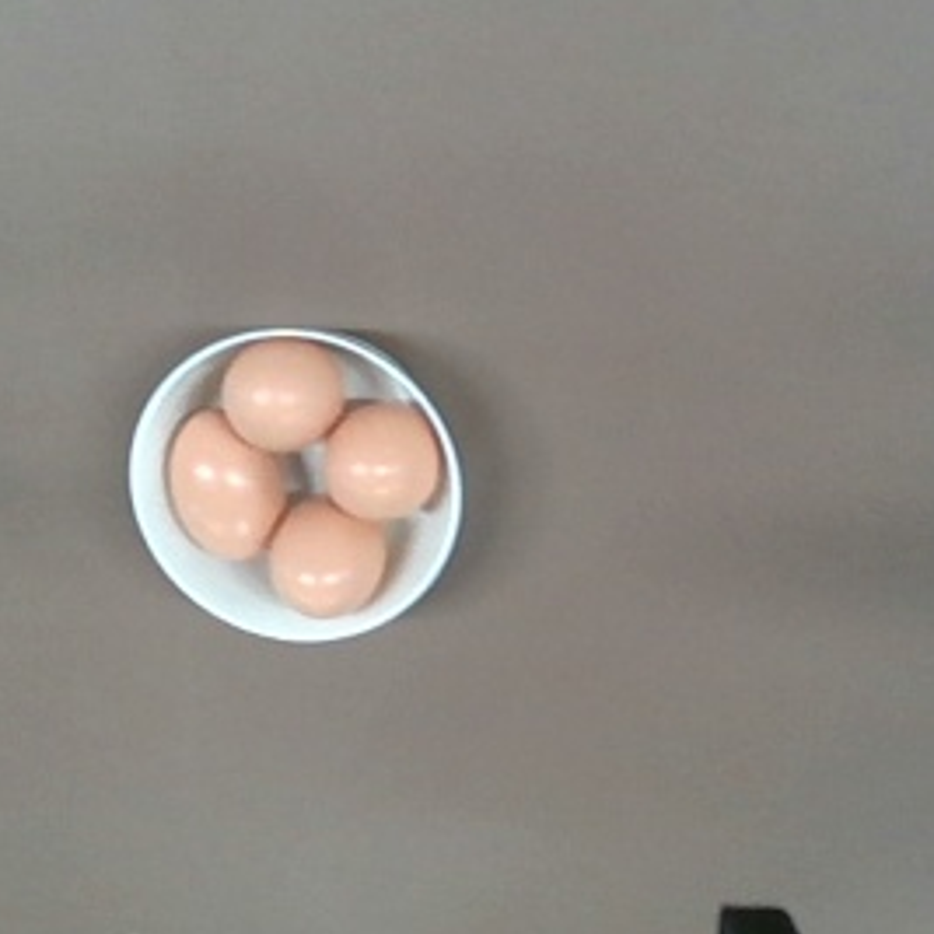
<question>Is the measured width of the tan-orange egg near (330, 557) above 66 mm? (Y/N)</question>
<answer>N.</answer>
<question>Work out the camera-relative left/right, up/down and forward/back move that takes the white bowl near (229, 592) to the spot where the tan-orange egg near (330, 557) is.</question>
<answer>Right 40 mm, up 15 mm, back 26 mm.</answer>
